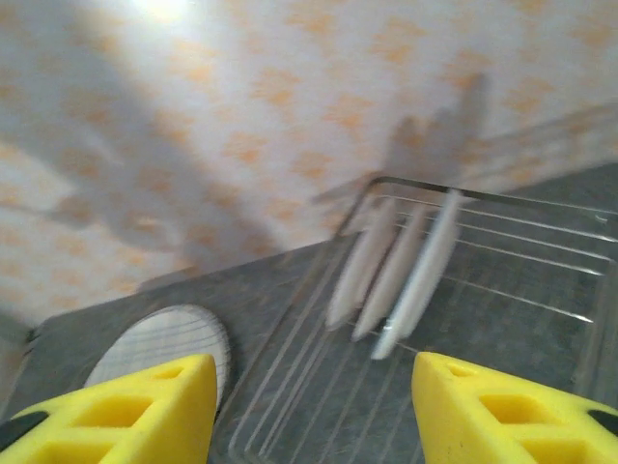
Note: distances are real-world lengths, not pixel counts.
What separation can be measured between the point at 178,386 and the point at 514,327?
47.7 cm

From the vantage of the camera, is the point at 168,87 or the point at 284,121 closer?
the point at 168,87

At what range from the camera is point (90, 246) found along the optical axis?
2.056 feet

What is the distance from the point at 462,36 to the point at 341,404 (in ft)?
1.479

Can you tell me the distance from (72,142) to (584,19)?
611mm

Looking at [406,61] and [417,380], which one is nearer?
[417,380]

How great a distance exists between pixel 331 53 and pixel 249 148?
160 millimetres

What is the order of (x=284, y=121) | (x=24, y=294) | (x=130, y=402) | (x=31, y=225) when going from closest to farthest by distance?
(x=130, y=402)
(x=284, y=121)
(x=31, y=225)
(x=24, y=294)

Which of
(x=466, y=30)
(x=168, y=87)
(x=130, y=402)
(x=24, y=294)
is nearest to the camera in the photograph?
(x=130, y=402)

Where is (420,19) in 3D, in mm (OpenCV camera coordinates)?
(112, -218, 391)

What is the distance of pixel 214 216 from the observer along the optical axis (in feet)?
1.932

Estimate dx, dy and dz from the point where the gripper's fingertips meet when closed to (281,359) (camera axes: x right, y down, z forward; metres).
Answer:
(-0.045, 0.150, 0.445)

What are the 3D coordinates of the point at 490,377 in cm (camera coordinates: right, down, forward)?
(3.6, 3.0, 7.6)

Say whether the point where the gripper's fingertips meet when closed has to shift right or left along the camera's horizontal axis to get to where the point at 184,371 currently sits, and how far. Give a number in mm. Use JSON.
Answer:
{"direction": "left", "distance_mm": 27}

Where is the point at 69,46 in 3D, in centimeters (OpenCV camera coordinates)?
(-25.5, -19.0, 39.1)

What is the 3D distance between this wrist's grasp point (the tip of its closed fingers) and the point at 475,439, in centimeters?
4.2

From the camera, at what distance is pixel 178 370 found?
0.263 feet

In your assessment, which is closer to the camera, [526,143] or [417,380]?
[417,380]

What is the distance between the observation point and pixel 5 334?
758 millimetres

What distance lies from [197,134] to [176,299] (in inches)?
13.18

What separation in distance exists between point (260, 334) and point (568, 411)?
0.541m

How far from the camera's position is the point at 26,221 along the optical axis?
57.4 cm

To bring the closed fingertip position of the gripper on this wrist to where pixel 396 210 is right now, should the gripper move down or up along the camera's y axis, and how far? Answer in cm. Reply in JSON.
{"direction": "up", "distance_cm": 5.6}

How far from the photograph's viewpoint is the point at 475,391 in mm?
70

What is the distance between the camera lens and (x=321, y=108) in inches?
18.20

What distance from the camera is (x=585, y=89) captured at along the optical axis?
0.462 metres

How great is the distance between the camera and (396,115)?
475 mm
